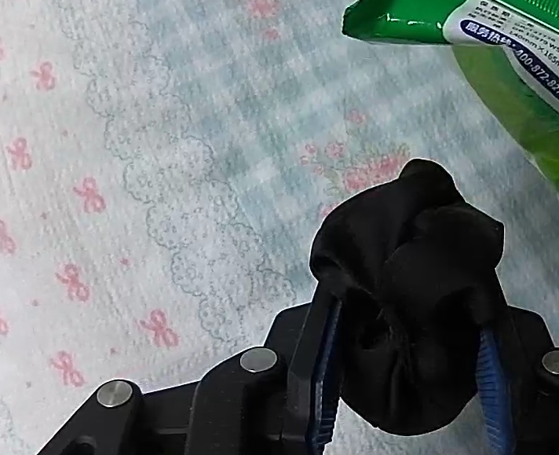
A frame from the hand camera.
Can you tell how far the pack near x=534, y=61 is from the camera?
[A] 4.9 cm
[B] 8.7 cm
[B]
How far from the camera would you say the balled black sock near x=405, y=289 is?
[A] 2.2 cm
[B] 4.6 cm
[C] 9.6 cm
[C]
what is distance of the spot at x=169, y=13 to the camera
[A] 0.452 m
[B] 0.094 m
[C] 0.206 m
[C]
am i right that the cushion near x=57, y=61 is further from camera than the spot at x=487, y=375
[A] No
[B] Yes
[B]
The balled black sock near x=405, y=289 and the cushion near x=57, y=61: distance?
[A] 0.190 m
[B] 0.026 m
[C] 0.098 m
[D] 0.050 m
[A]
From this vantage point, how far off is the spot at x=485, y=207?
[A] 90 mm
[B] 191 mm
[B]
